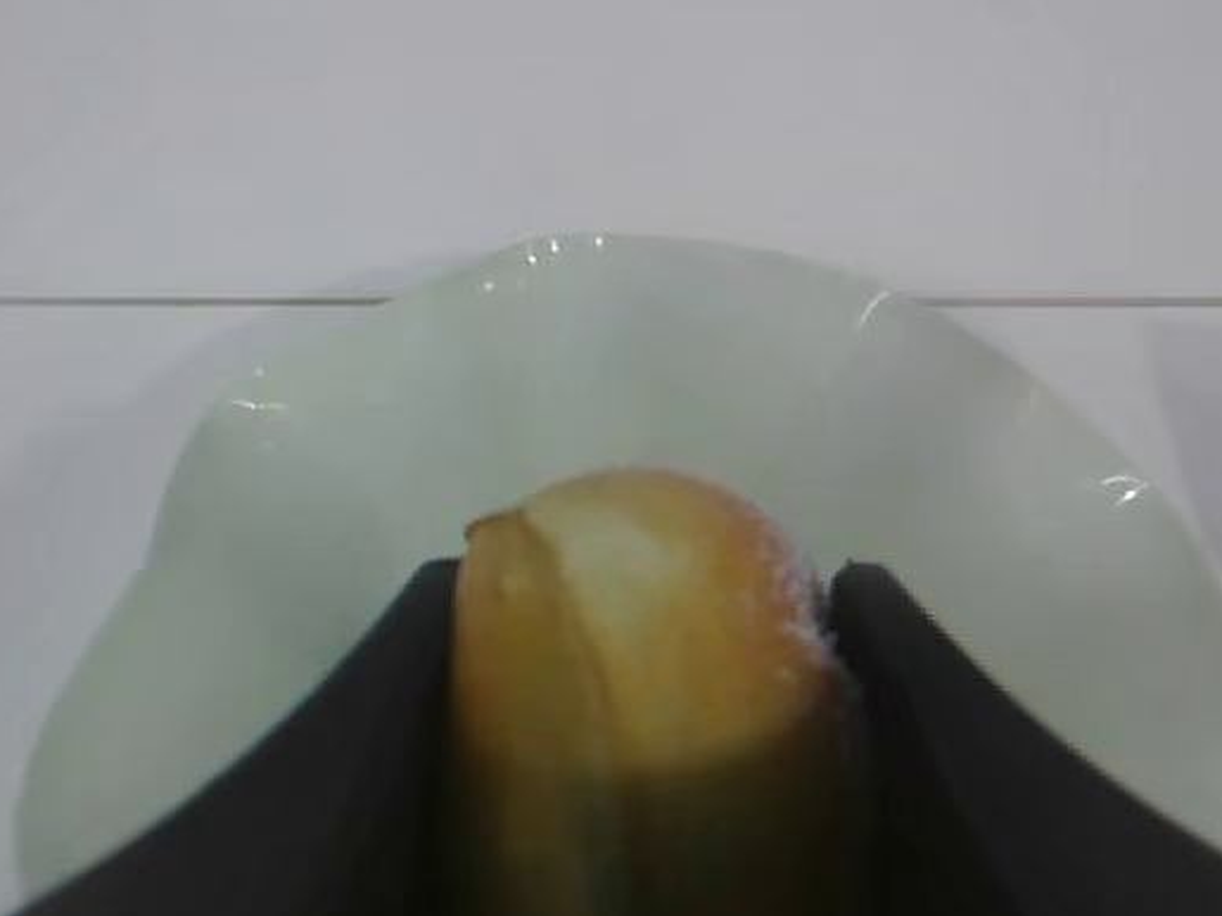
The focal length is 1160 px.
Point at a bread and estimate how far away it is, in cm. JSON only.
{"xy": [656, 777], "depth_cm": 8.3}
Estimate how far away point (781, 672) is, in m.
0.089
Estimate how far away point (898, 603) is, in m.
0.107
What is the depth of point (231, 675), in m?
0.203
